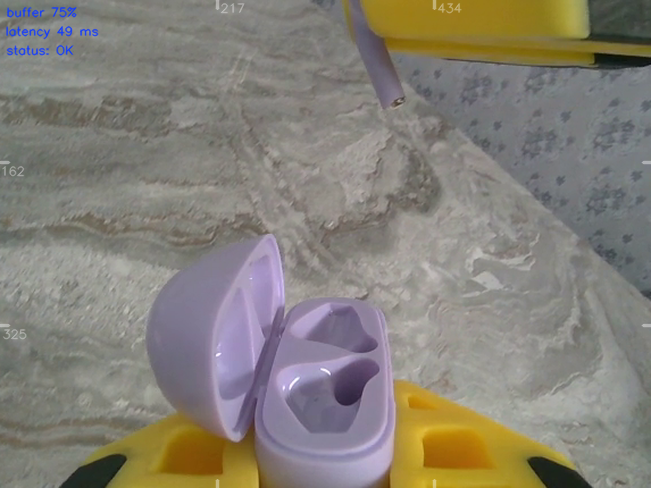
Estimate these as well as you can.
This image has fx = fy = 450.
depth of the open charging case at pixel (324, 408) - 7.2 cm
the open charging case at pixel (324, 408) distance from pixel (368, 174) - 36.2 cm
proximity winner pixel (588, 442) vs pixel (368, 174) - pixel (588, 442)
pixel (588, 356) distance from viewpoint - 40.7 cm
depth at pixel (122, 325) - 22.3 cm
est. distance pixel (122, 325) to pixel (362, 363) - 18.3 cm
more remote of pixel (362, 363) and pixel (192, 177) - pixel (192, 177)
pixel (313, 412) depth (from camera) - 7.1 cm
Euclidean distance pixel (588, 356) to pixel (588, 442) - 9.5 cm
